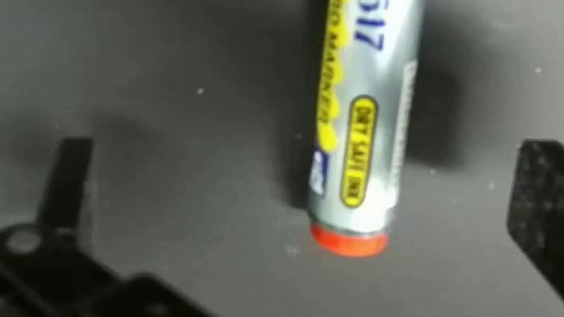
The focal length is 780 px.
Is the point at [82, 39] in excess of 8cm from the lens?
Yes

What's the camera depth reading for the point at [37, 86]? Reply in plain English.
Somewhere near 16.9cm.

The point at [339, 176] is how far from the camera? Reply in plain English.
The point at [339, 176] sits about 16.6cm away.

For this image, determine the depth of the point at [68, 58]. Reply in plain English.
I'd estimate 16.7cm.

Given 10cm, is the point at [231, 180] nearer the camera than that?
No

